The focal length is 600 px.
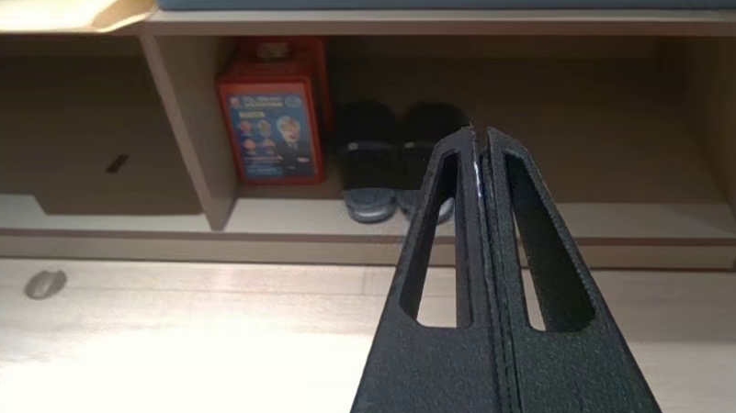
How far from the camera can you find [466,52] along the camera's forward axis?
120.5 centimetres

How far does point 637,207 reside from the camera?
890mm

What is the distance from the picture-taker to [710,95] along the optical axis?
92.1 centimetres

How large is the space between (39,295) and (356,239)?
0.498 metres

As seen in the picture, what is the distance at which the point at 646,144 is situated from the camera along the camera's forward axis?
0.982 metres

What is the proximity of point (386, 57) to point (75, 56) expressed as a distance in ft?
2.165

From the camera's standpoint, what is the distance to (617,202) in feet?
2.955

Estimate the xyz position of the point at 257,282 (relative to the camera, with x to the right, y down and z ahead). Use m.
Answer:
(-0.168, 0.117, 0.955)

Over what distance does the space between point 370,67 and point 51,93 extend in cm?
62.8

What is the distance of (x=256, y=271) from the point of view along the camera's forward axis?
96.9 centimetres

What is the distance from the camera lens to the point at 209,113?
873mm

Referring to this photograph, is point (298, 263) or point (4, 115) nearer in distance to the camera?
point (298, 263)

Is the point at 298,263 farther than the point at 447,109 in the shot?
No

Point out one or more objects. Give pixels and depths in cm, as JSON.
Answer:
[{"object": "shoe shelf", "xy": [596, 222], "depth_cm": 87.9}]

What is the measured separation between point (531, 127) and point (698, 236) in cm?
33.6

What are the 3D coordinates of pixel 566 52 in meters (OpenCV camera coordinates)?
(0.406, -0.314, 1.173)

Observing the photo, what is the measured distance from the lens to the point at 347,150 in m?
0.991

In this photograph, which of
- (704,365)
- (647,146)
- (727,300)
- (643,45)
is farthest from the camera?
(643,45)
